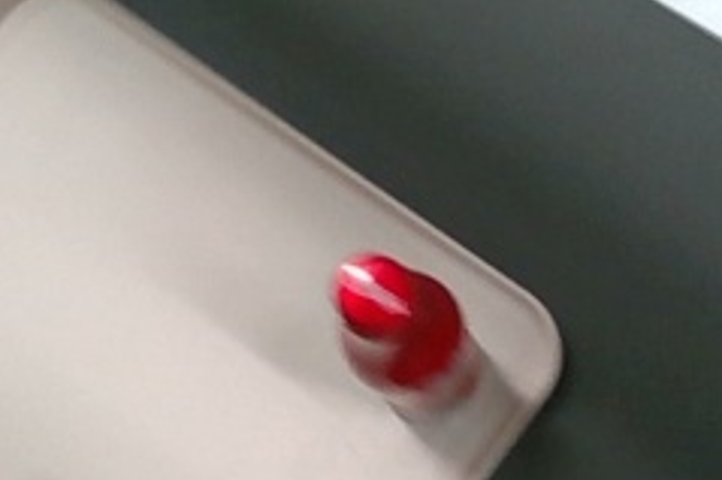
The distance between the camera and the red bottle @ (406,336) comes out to forty-three centimetres.
